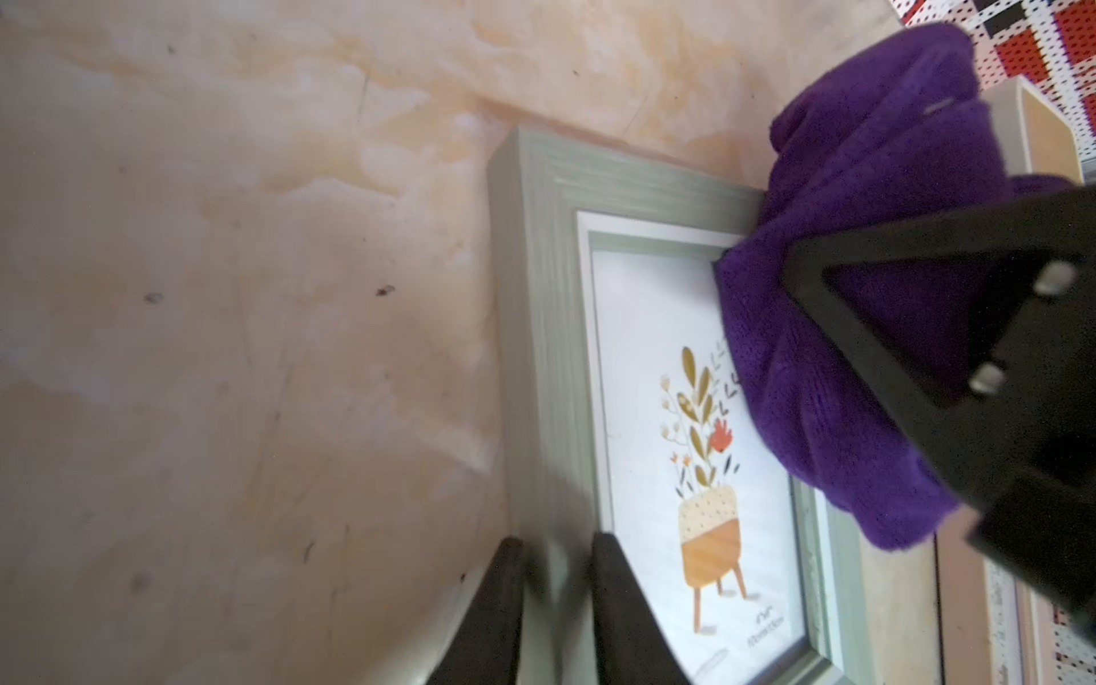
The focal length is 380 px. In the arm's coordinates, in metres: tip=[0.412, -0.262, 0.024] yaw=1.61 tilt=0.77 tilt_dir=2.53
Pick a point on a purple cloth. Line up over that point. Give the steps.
Purple cloth: pixel (885, 144)
Going straight down, the gripper lands at: (550, 554)
Error right in the picture ~ 0.083 m
Error up in the picture ~ 0.103 m
Picture right, in the arm's axes = (cos(yaw), sin(yaw)) = (cos(1.61), sin(1.61)) = (-0.039, 0.999)
Picture up, in the arm's axes = (-sin(yaw), cos(yaw)) = (-0.999, -0.039)
Move = error right * picture right + error up * picture up = 0.083 * (-0.039, 0.999) + 0.103 * (-0.999, -0.039) = (-0.106, 0.079) m
Goal = tip + move = (0.412, -0.262) + (-0.106, 0.079) = (0.306, -0.183) m
Length of the move = sqrt((-0.106)**2 + 0.079**2) = 0.132 m
Lined up before the move (within 0.02 m)? 0.132 >= 0.02, so no
